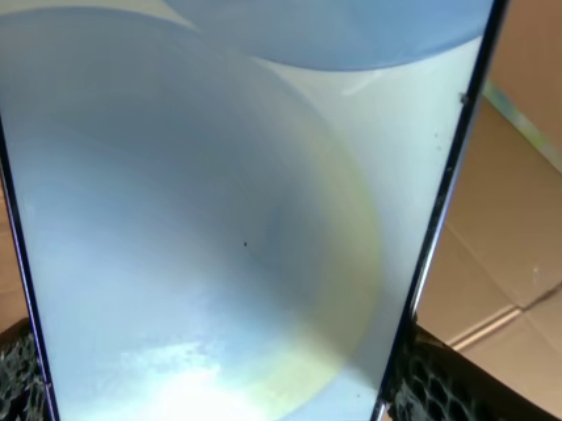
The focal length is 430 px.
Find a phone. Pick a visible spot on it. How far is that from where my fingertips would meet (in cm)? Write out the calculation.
Where the fingertips would meet: at (221, 342), depth ≈ 9.5 cm
Phone: at (231, 92), depth ≈ 6.5 cm
Ahead = object depth − fingertip depth = 6.5 − 9.5 = -3.0 cm
Right of the fingertips ≈ 0.2 cm
Down from the fingertips ≈ -4.9 cm
Straight-line distance = √(ahead² + right² + down²) = √((-3.0)² + 0.2² + (-4.9)²) = 5.7 cm
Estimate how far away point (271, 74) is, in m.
0.064
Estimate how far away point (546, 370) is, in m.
0.802
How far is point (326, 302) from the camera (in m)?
0.081
